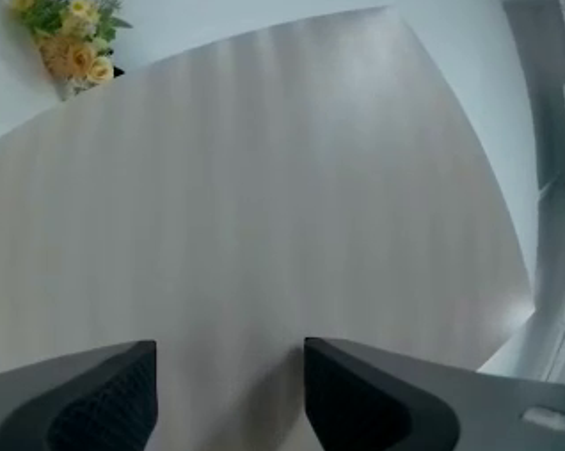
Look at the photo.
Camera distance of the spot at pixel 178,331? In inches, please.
about 4 inches
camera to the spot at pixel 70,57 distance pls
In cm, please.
about 25 centimetres
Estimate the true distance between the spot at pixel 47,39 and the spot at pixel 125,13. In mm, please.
about 228 millimetres
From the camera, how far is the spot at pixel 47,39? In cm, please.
about 23 centimetres
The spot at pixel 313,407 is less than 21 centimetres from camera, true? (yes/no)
yes
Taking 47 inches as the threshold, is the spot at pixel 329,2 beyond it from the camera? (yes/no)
no
